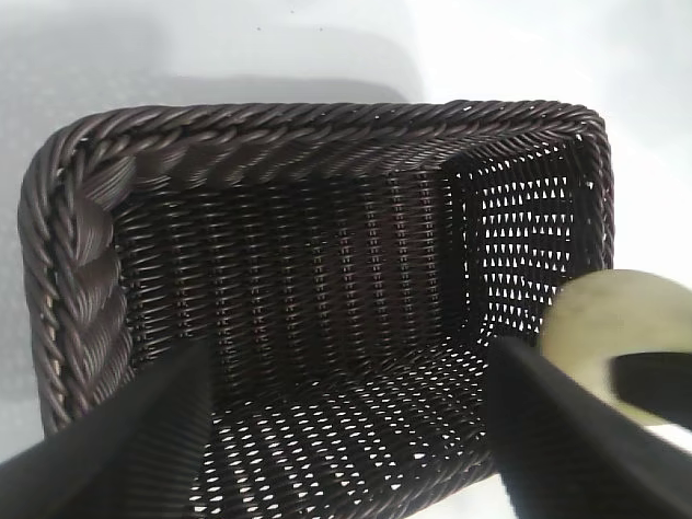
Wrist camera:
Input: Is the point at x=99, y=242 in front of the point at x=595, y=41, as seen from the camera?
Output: yes
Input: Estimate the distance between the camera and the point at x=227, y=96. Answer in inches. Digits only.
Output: 11.6
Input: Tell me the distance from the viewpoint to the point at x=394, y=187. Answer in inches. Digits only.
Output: 13.2
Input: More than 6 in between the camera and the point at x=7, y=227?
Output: yes
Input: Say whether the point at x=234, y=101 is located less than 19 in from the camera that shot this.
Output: yes
